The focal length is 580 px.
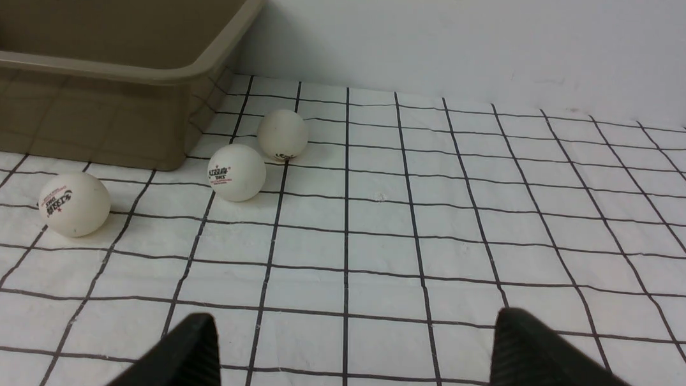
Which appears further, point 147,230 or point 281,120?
point 281,120

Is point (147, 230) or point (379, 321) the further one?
point (147, 230)

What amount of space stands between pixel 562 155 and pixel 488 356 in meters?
0.257

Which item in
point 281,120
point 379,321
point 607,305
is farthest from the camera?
point 281,120

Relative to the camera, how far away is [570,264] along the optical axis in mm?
385

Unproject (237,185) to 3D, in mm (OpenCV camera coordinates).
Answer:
(-71, -5, 388)

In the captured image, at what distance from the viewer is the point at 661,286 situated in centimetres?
37.5

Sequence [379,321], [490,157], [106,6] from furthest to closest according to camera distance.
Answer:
[106,6]
[490,157]
[379,321]

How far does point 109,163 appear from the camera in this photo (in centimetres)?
42.0

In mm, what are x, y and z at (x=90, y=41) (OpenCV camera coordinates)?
(-241, -145, 555)

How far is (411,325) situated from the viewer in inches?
12.78

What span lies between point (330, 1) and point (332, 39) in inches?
1.42

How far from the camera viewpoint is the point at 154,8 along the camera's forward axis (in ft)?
1.751

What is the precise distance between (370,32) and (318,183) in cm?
19.2

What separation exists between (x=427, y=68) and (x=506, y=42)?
0.249 ft

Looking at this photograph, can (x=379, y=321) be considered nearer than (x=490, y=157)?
Yes

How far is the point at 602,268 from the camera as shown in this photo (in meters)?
0.384

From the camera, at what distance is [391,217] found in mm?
408

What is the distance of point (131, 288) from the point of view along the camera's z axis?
0.328 meters

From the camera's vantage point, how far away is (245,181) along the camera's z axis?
1.274 ft

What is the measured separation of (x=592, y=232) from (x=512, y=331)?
0.344 metres

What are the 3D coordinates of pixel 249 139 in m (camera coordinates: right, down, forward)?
(-0.077, -0.045, 0.480)

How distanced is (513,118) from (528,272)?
228 mm
